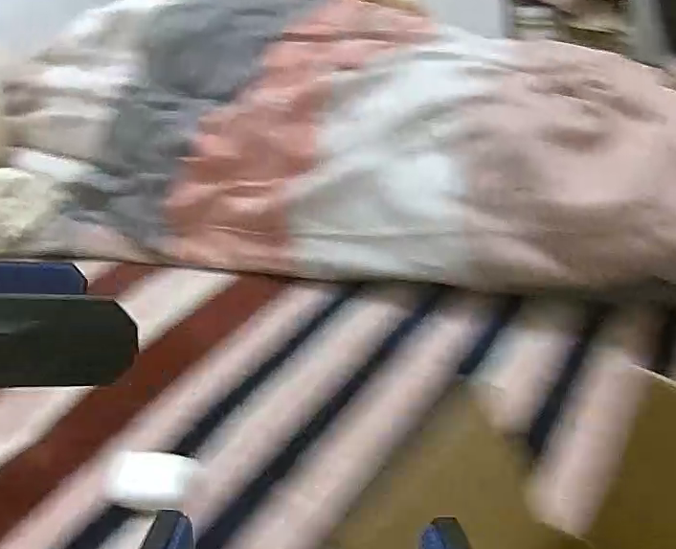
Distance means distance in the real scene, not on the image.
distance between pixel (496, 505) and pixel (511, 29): 2716 mm
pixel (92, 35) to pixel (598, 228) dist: 699 mm
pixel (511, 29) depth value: 2482 mm
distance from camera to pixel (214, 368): 465 mm
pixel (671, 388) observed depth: 164 mm
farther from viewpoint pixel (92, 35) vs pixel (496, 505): pixel (92, 35)
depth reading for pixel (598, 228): 412 mm
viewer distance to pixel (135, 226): 635 mm
